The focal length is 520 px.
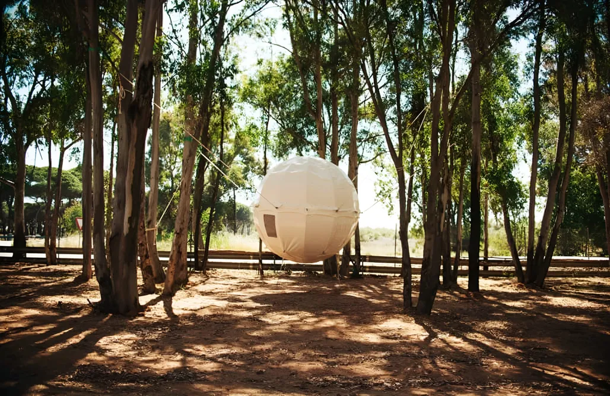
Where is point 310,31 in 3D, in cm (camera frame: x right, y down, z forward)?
(18, -589, 1848)

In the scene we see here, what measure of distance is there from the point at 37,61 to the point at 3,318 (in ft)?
47.9

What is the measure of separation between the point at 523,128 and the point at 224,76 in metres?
13.4

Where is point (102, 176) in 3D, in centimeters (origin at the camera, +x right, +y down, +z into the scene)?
(-449, -47, 1165)

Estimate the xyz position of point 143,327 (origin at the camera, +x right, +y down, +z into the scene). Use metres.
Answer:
(-2.95, 2.38, 9.62)

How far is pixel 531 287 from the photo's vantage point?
17.5 meters

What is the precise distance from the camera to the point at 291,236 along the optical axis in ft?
40.9

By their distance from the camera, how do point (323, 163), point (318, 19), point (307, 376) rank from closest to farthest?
point (307, 376) < point (323, 163) < point (318, 19)

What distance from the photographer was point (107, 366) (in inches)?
270

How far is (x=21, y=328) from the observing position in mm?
8852

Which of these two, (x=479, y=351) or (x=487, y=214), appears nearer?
(x=479, y=351)

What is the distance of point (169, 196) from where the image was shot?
122 feet

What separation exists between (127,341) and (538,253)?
14.3 meters

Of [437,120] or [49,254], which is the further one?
[49,254]

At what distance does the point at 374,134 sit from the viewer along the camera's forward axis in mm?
25266

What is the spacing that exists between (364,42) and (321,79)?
996 cm

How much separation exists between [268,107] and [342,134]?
4.17m

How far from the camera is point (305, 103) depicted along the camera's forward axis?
69.0 feet

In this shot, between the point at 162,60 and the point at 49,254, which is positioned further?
the point at 49,254

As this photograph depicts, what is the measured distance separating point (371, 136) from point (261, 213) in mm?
13433

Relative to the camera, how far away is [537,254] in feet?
58.5

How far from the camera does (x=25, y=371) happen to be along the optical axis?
20.9ft

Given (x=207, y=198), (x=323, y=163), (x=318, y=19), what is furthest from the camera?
(x=207, y=198)
